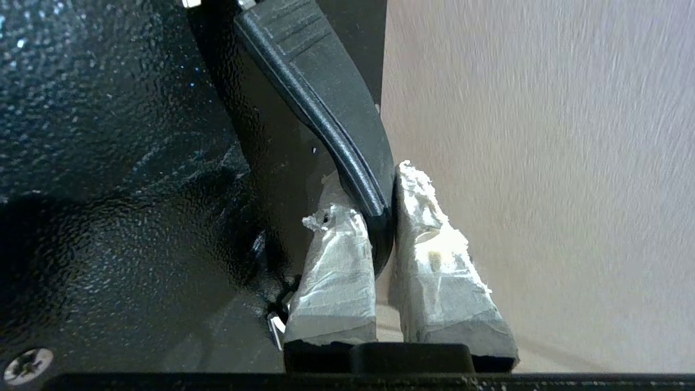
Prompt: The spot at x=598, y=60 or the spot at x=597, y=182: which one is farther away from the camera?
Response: spot at x=597, y=182

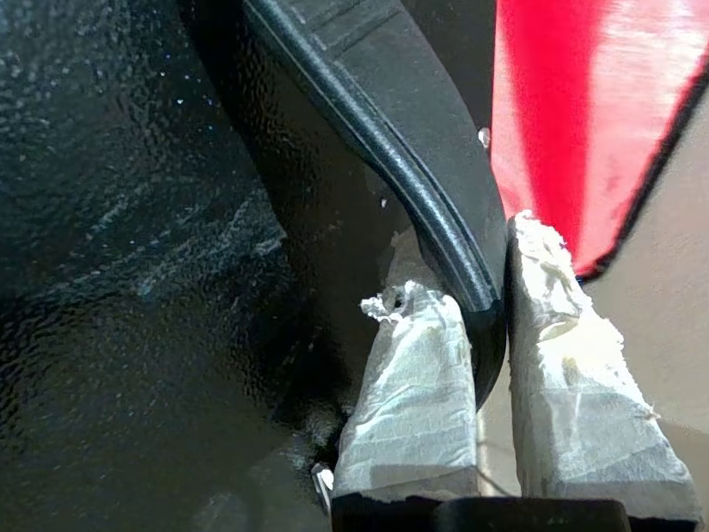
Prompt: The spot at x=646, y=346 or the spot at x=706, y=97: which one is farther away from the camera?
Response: spot at x=646, y=346

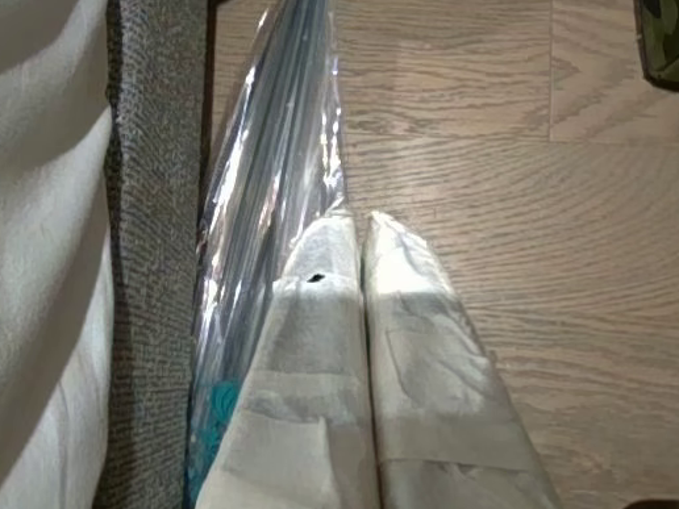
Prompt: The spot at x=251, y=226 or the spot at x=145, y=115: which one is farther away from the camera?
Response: spot at x=251, y=226

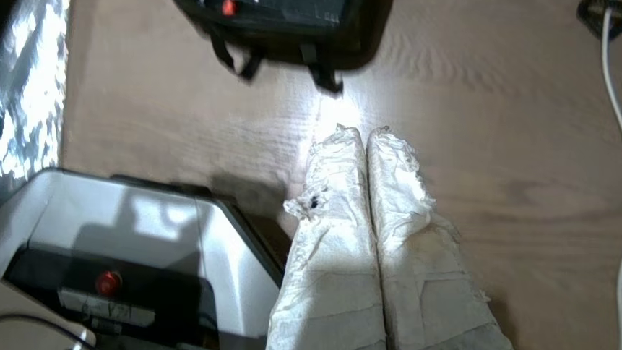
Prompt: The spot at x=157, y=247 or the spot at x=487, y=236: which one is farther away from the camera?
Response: spot at x=487, y=236

